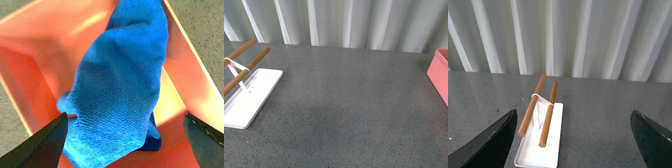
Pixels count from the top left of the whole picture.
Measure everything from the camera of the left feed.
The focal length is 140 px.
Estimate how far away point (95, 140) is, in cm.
14.1
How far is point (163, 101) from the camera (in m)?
0.28
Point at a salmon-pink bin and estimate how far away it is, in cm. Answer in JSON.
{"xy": [42, 52], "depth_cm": 30.0}
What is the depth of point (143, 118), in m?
0.16
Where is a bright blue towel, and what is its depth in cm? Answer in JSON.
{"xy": [119, 91], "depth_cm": 16.0}
